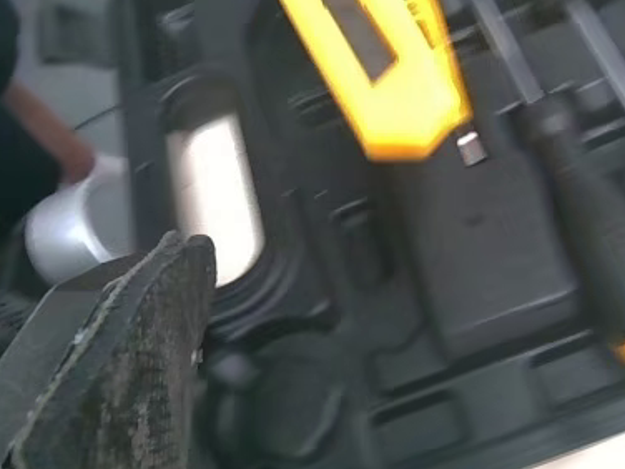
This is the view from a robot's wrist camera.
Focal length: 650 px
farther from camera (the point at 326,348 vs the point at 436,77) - The point at 326,348.
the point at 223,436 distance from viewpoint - 7.3 in.
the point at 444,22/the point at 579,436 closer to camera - The point at 579,436.
